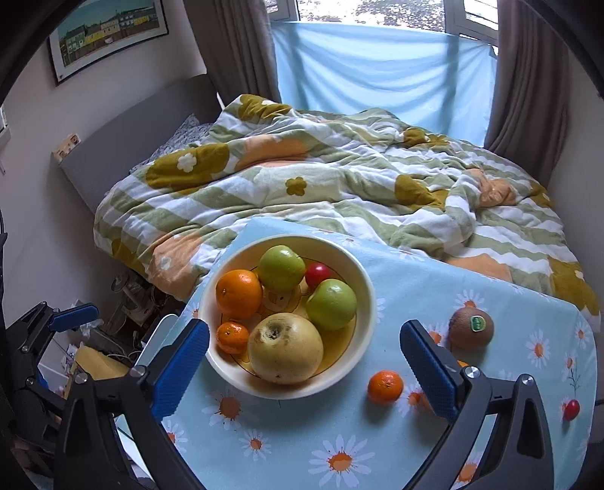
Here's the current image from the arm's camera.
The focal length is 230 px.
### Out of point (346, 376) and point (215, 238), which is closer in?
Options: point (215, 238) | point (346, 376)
point (346, 376)

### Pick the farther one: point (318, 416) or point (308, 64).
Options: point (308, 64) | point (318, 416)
point (308, 64)

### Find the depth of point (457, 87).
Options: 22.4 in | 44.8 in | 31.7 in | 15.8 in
31.7 in

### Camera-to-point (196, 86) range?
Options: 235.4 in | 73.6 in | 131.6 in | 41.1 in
41.1 in

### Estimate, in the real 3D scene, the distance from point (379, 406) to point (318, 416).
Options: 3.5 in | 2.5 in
2.5 in

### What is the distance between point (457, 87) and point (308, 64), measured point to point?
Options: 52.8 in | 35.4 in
35.4 in

